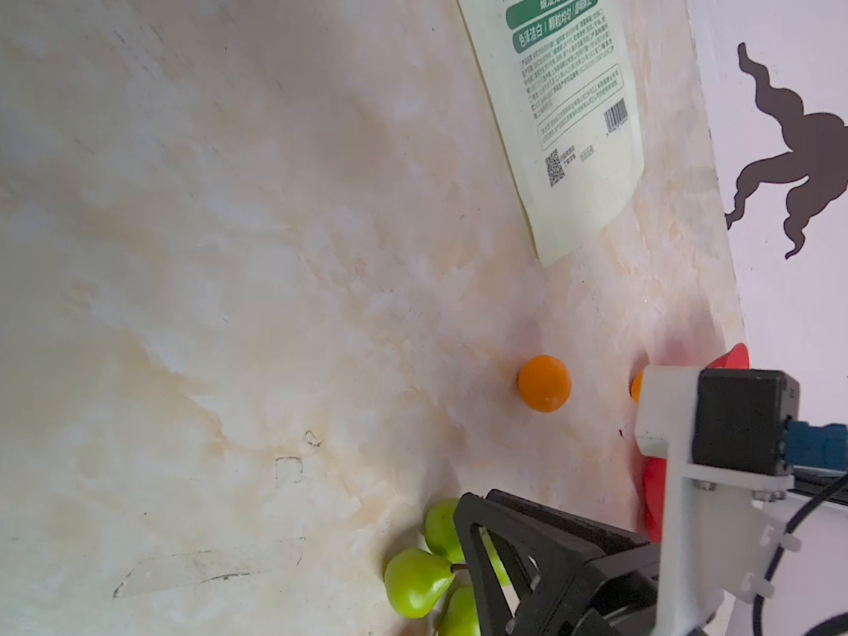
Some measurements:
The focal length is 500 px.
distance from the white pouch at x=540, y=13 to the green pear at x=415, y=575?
11.1 inches

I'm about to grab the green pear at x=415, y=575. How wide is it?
1.2 inches

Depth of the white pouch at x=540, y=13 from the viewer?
10.6 inches

